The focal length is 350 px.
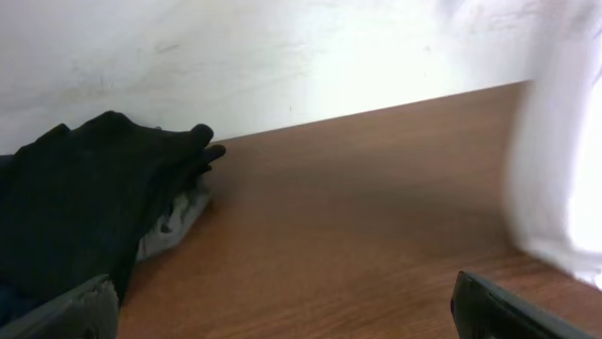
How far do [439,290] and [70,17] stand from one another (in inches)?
23.06

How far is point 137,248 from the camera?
363 mm

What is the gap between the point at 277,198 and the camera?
1.462 feet

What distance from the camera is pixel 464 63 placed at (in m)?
0.673

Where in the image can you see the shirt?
(574, 146)

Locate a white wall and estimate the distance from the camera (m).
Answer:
[264, 41], 0.565 m

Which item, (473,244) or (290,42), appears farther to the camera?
(290,42)

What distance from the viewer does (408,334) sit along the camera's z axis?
0.267 m

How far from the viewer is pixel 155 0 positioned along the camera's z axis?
50.1cm

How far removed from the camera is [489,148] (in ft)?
1.629

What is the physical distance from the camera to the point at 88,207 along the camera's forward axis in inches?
14.32

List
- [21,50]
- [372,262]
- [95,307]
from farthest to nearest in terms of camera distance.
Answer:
[21,50] > [372,262] > [95,307]

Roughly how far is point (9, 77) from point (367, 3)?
0.571m

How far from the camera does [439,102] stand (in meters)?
0.668

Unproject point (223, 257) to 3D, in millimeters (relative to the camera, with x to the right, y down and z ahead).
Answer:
(-82, 92, 361)

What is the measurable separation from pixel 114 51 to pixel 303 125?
33.1cm

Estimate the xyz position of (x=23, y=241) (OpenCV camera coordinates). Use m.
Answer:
(-0.281, 0.073, 0.337)

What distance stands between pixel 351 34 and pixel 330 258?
0.410 meters

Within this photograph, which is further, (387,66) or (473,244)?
(387,66)
